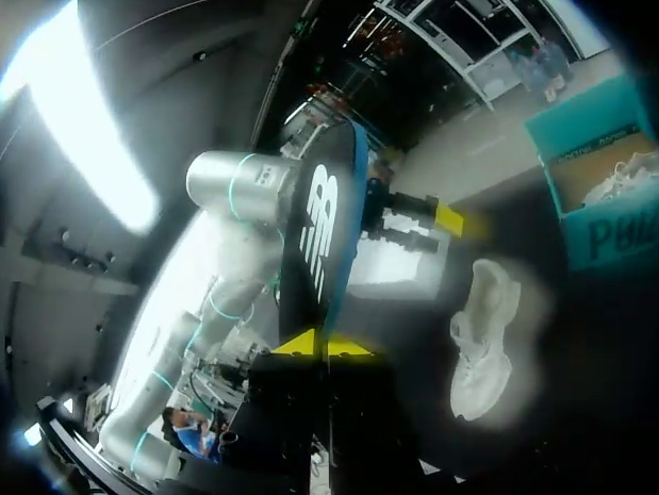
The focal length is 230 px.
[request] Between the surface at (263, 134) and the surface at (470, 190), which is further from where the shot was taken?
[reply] The surface at (263, 134)
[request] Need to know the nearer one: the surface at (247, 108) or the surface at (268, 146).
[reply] The surface at (247, 108)
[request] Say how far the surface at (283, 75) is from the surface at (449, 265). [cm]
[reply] 418 centimeters
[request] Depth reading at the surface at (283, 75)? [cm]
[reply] 309 centimeters
